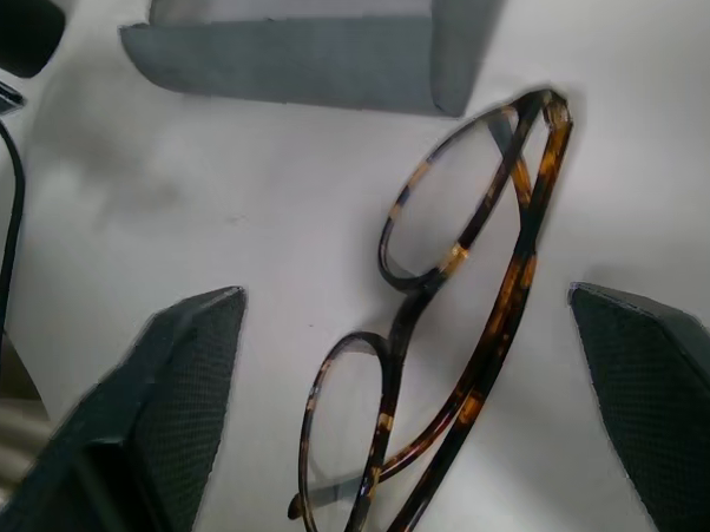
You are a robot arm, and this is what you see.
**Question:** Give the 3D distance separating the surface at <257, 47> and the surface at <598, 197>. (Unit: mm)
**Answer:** 123 millimeters

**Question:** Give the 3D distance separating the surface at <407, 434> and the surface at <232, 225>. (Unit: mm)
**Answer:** 106 millimeters

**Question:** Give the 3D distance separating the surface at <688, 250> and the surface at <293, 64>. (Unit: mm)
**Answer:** 130 millimeters

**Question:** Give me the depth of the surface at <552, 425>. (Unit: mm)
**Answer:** 104 millimeters

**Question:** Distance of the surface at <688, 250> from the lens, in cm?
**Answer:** 10.1 centimeters

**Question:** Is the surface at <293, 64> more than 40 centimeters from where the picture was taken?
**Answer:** no

